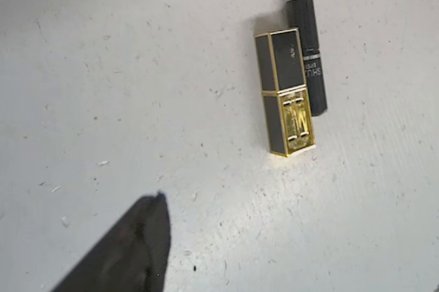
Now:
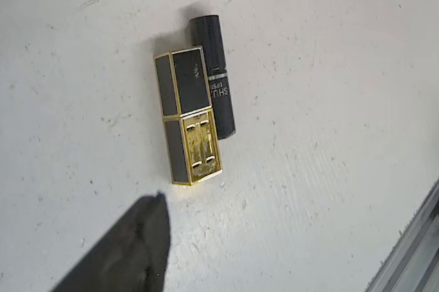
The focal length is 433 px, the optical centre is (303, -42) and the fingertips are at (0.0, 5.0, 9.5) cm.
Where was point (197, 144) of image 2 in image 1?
[292, 119]
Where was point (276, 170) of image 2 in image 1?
[365, 148]
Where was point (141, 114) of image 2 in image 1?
[243, 87]
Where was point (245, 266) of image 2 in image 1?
[335, 234]
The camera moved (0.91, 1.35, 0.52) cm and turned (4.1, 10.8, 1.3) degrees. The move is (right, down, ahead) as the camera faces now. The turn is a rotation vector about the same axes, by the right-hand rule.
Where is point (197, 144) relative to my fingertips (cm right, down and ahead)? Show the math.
Match in image 1: (292, 119)
Lens distortion: small
Corrected for the turn = (292, 119) rotated by (-4.1, -10.8, -1.3) degrees = (212, 161)
Disparity in y = 161 - 144 = 17 px
Pixels from centre = 161 - (-42) = 203 px
Depth = (focal length * move down - pixels from centre * move ahead) / disparity = (433 * 1.35 - 203 * 0.52) / 17 = (584.55 - 105.56) / 17 = 478.99 / 17 = 28.2 cm
Right of the camera ~ -7.0 cm
Down from the camera ~ 11.4 cm
Offset = (right, down, depth) - fingertips = (-7.0, 11.4, 28.2) - (0.0, 5.0, 9.5) = (-7.0, 6.4, 18.7) cm
Between the fingers? no
